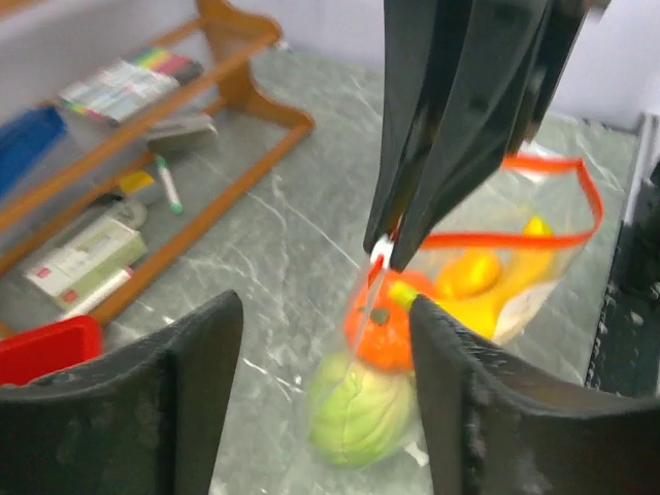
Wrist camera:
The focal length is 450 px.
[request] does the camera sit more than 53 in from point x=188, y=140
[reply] no
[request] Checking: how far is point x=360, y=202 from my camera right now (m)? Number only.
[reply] 0.616
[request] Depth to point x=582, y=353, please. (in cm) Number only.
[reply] 45.3
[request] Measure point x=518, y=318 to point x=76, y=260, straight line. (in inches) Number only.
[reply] 18.1
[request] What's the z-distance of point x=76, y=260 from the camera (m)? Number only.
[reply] 0.501
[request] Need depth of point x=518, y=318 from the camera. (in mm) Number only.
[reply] 284
